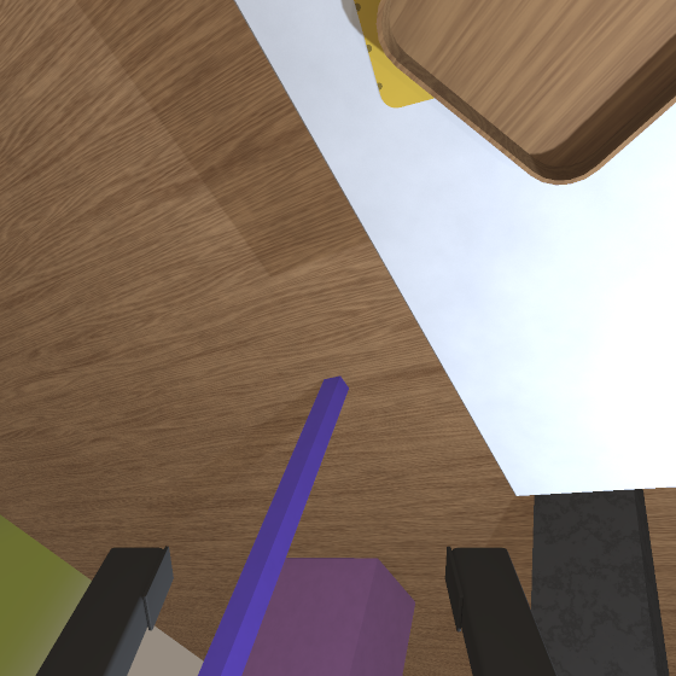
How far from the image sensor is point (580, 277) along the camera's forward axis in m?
0.389

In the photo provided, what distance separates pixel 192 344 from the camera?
2.012m

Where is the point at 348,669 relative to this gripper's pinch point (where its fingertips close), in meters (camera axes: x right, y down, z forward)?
(0.052, 1.410, 2.237)

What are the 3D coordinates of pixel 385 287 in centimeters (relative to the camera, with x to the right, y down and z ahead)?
(14.1, -14.8, 157.7)

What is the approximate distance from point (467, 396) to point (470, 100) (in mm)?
268

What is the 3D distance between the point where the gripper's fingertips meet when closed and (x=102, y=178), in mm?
1731

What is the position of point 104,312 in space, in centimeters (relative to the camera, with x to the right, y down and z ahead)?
(-88.9, -9.9, 203.5)

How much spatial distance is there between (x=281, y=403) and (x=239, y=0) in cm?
183.2

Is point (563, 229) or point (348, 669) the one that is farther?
point (348, 669)

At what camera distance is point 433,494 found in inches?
86.88

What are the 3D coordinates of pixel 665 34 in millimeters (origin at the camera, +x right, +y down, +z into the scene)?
(171, -159, 280)

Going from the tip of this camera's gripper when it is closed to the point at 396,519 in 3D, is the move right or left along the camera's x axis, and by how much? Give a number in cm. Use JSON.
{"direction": "right", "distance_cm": 27.2}

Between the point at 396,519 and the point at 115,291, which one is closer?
the point at 115,291

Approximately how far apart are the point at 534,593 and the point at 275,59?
1.630 m

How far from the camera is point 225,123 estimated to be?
1.377 m

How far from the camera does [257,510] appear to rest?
9.034 feet

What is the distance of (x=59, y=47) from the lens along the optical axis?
4.492 feet

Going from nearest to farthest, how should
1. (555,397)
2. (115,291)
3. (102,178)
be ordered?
1. (555,397)
2. (102,178)
3. (115,291)

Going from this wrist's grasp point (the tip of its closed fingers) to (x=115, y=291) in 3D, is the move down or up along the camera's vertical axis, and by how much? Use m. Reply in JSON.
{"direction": "up", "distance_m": 0.219}

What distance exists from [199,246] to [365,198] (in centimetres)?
137.3

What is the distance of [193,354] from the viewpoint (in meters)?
2.049

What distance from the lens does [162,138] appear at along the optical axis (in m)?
1.459

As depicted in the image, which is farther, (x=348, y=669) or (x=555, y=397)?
(x=348, y=669)

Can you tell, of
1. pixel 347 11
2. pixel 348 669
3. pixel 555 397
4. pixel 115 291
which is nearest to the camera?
pixel 347 11

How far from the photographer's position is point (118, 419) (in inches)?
100.26

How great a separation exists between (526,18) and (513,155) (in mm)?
71

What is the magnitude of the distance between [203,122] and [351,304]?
659 millimetres
